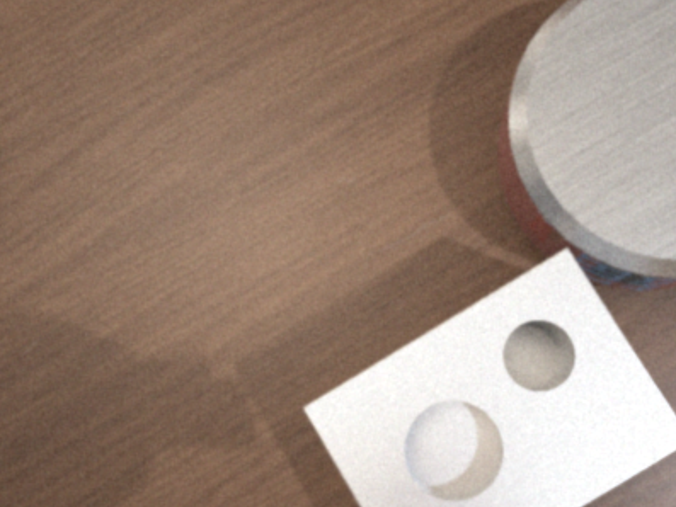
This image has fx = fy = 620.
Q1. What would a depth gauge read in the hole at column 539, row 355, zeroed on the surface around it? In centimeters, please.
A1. ~2.1 centimetres

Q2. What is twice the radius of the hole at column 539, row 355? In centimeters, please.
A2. ~1.7 centimetres

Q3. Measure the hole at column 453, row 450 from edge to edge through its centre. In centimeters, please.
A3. ~2.4 centimetres

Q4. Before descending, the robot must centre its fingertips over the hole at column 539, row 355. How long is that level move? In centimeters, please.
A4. ~4.7 centimetres

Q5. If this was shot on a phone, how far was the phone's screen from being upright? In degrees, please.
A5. ~77°

